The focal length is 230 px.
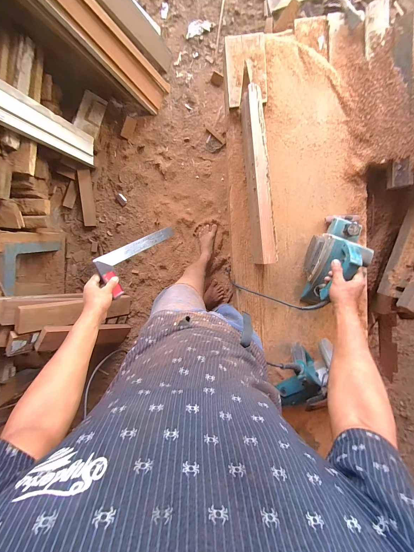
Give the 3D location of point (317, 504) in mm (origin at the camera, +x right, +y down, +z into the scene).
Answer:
(94, 196, 201)

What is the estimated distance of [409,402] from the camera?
1.541m

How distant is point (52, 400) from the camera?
38.0cm

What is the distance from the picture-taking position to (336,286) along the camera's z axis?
22.20 inches

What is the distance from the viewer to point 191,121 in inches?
50.75

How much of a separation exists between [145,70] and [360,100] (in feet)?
3.448

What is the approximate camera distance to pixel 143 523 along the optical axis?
0.160 metres

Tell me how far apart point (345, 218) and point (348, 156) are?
0.190 metres

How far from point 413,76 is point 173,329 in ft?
2.995

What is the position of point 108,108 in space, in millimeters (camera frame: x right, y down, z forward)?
(-579, -980, 1286)

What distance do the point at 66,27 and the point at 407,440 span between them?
2.880 m

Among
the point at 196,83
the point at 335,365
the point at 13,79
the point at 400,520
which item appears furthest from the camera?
the point at 196,83

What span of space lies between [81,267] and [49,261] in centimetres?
17.7

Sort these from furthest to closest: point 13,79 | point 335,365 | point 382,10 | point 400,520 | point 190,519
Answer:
point 13,79, point 382,10, point 335,365, point 400,520, point 190,519

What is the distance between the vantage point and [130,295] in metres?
1.412

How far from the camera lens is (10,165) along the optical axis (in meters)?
0.977

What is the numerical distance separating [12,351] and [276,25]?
1.759 m

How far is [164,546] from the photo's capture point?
15.2 cm

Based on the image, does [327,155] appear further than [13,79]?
No

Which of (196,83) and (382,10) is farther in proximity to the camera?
(196,83)

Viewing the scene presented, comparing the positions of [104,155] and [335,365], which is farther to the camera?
[104,155]

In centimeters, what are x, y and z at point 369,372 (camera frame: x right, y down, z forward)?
(29.9, 17.8, 43.2)

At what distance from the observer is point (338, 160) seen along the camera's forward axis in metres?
0.705
